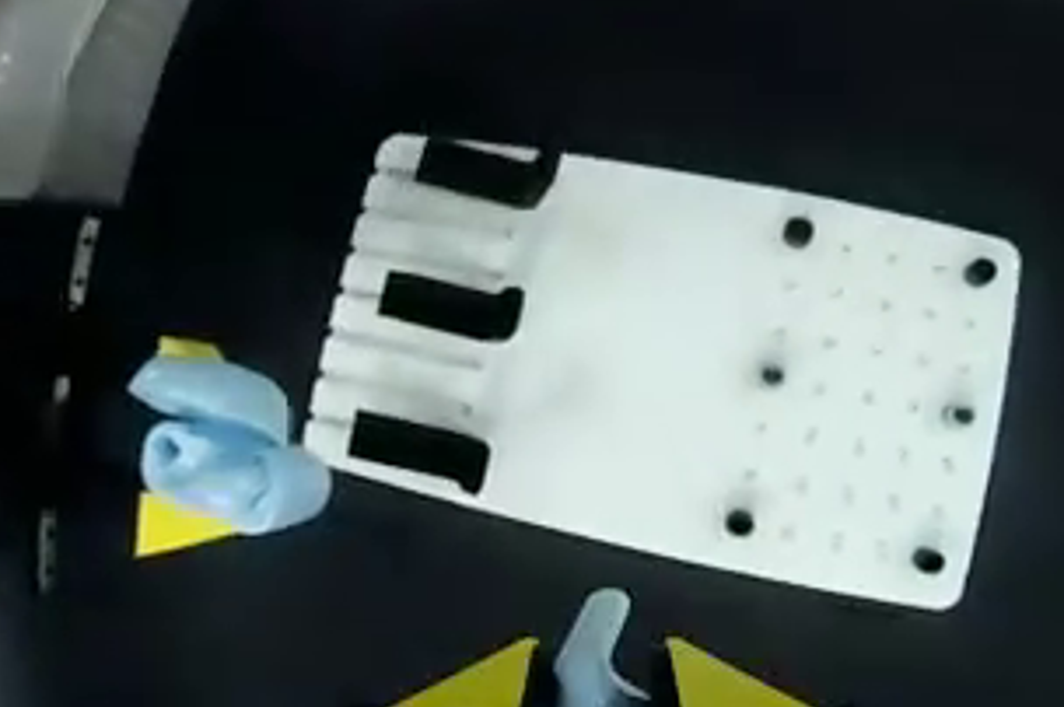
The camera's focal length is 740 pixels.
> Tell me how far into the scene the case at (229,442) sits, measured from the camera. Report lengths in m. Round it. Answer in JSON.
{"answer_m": 0.17}
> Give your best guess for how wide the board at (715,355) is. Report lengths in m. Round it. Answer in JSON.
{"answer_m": 0.16}
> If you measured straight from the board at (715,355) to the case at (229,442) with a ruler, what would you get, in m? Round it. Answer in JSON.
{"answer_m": 0.19}
